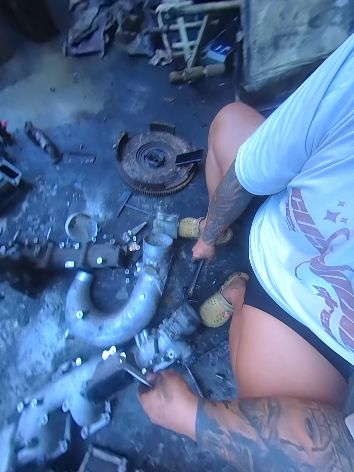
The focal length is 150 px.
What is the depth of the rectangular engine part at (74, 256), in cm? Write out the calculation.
Endpoints: (36, 257), (125, 256)
Physical size ≈ 43.7 cm
Size in the image = √((125 − 36)² + (257 − 256)²) = 89 px
Distance from the camera = focal length × physical size ÷ size in the image = 150 × 43.7 ÷ 89 = 73.7 cm
